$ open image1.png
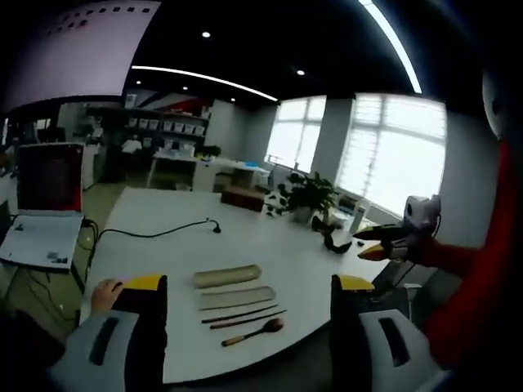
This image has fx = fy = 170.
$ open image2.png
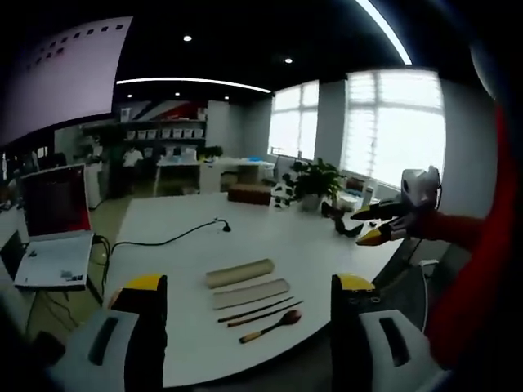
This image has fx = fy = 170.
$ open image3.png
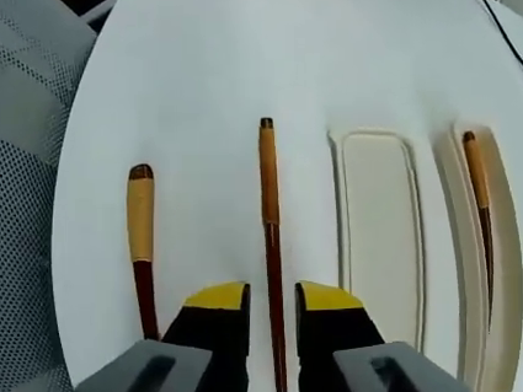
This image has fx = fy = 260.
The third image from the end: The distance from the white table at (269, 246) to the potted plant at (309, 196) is 50 centimetres.
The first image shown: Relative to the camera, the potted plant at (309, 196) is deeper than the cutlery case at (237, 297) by 67 centimetres.
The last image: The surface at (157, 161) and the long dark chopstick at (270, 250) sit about 8 centimetres from each other.
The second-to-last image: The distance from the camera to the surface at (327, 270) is 57 centimetres.
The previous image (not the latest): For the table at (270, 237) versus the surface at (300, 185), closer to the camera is the table at (270, 237).
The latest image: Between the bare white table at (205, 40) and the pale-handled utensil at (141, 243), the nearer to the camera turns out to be the pale-handled utensil.
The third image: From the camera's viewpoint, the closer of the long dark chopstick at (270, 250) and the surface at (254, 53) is the long dark chopstick at (270, 250).
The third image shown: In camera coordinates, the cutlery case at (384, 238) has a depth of 14 centimetres.
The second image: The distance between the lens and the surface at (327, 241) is 78 centimetres.
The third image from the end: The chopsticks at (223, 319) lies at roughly 36 centimetres from the camera.
